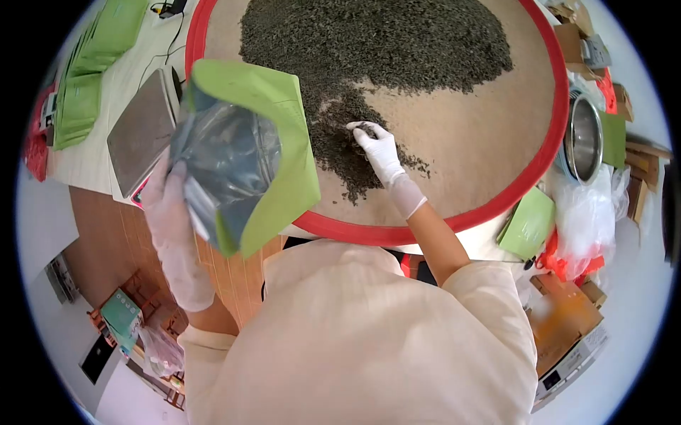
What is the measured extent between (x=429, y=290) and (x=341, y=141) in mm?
352

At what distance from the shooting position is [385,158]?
388 mm

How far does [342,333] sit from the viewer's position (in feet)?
0.676

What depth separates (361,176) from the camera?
489 millimetres

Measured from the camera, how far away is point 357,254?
443mm

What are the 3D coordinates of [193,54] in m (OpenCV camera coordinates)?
(-0.293, -0.303, 0.250)

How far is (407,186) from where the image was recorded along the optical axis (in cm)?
38.0

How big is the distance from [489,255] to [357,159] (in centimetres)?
52.1

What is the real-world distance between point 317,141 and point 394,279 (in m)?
0.344

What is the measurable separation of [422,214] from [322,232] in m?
0.218

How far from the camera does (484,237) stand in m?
0.576

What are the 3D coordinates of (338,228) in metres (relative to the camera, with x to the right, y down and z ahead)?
(-0.020, 0.032, 0.473)

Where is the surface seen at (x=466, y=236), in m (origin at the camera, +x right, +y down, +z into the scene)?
(0.343, 0.065, 0.566)

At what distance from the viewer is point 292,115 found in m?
0.248

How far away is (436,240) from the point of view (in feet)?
1.103

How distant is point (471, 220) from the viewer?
1.479 ft

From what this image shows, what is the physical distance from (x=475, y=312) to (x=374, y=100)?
17.77 inches

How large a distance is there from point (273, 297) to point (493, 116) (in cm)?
59.7
